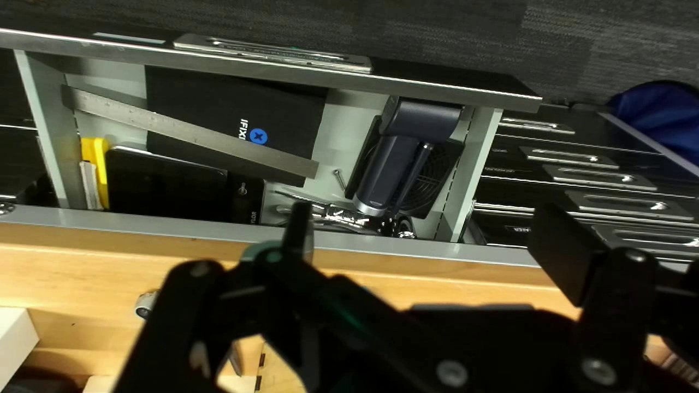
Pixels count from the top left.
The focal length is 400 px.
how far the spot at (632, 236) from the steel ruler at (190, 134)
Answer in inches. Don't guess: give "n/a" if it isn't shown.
26.3 inches
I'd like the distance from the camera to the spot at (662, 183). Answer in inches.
32.1 inches
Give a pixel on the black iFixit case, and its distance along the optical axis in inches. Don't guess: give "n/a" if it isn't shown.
(218, 109), 19.7 inches
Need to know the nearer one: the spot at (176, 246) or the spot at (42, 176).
The spot at (176, 246)
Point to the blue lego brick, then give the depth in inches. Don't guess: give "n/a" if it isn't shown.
n/a
